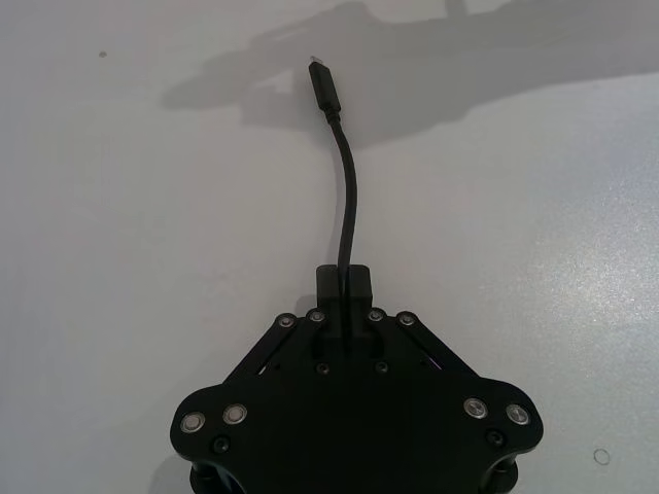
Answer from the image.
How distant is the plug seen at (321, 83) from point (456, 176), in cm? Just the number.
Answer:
8.6
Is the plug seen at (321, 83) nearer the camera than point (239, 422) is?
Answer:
No.
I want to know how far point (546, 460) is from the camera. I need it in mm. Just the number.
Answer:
155
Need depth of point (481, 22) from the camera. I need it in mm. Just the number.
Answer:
236
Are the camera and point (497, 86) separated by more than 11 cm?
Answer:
Yes.
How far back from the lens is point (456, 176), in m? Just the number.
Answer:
0.207
